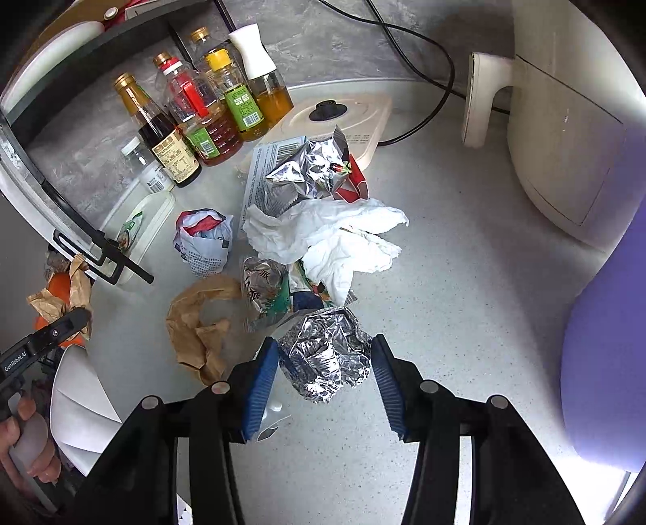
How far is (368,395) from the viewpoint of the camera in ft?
0.483

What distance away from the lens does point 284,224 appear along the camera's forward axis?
5.63 inches

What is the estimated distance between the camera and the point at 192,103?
27.3cm

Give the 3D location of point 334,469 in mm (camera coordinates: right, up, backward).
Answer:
(8, -125, -126)

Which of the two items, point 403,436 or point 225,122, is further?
point 225,122

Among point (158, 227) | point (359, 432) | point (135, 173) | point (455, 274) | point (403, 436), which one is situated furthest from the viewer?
point (135, 173)

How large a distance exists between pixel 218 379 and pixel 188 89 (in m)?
0.392

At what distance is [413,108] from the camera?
305mm

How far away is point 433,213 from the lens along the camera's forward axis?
0.668ft

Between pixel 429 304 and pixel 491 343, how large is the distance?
56 mm

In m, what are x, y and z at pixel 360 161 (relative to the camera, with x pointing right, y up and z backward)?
(0.037, 0.115, -0.226)

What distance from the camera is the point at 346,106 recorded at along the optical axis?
301 mm

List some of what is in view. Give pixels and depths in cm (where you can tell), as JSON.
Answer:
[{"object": "tall cream air fryer", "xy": [565, 121]}, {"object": "shiny printed snack wrapper", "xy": [271, 291], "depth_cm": 14.9}, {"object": "flattened printed carton", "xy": [259, 174], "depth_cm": 23.0}, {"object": "flat cream appliance", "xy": [343, 117], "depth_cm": 28.5}, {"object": "silver foil bag", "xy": [307, 174], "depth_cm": 16.7}, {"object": "red-and-white crumpled wrapper", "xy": [204, 238], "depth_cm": 20.4}]

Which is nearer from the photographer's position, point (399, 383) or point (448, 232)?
point (399, 383)

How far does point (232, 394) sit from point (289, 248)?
0.084m

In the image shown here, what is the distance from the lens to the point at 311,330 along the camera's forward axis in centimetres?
11.7

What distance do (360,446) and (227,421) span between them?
0.109 meters

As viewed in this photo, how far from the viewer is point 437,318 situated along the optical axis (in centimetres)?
16.0
